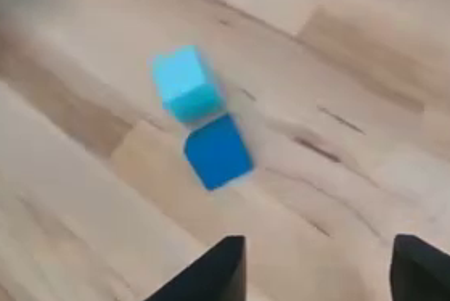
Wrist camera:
Question: Tell me how far into the scene the dark blue block at (217, 150) sits, measured from the camera.
Answer: The camera is 0.295 metres from the dark blue block at (217, 150).

Question: Estimate the dark blue block at (217, 150)'s real width, not how big it looks in the image.
Answer: 0.031 metres

